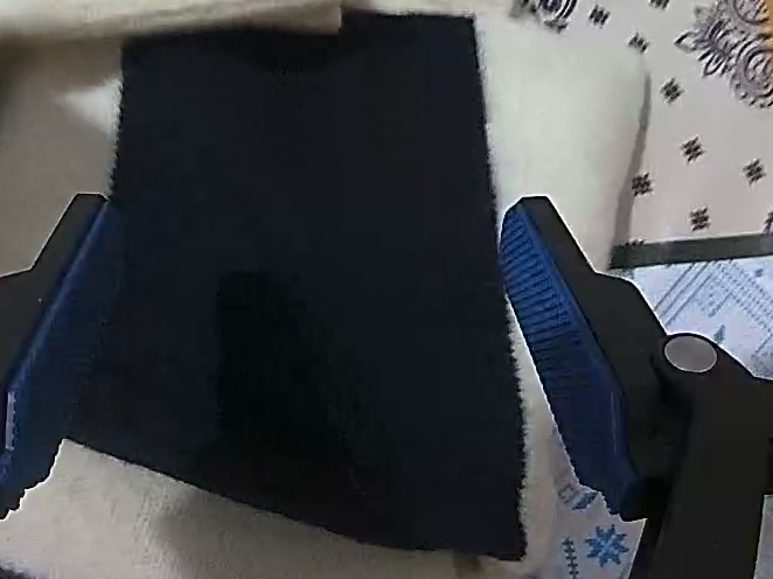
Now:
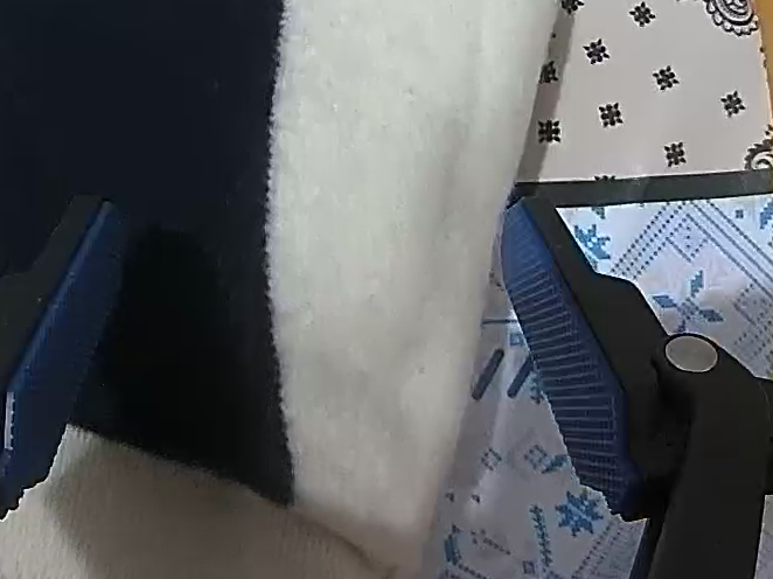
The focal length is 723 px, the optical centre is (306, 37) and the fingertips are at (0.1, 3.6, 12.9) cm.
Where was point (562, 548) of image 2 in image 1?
[590, 577]
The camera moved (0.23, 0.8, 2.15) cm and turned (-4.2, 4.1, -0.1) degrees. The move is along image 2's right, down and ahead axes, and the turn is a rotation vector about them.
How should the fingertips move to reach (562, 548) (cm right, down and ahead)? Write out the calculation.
In image 1: (590, 577)
Lens distortion: too large to triangulate
Depth ≈ 13.7 cm
Right of the camera ≈ 6.3 cm
Down from the camera ≈ 12.6 cm
From the fingertips = (right, down, depth) - fingertips = (6.3, 12.6, 13.7) - (0.1, 3.6, 12.9) = (6.2, 9.0, 0.8) cm
Between the fingers? no
